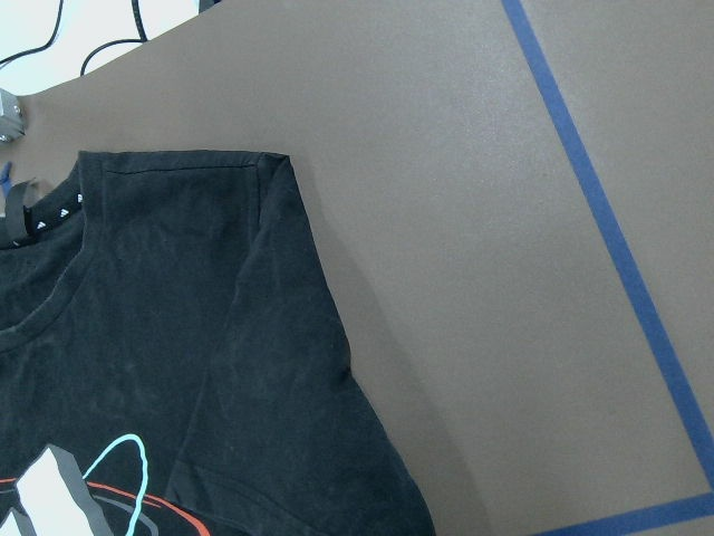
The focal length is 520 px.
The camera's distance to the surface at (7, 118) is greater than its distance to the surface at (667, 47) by 10.5 centimeters.
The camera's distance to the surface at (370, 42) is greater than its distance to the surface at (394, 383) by 4.6 centimeters.
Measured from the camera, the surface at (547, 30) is 31.2 centimeters away.
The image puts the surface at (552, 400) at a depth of 27.5 centimeters.
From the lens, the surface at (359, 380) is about 30.5 centimeters away.
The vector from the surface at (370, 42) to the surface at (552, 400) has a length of 25.1 centimeters.
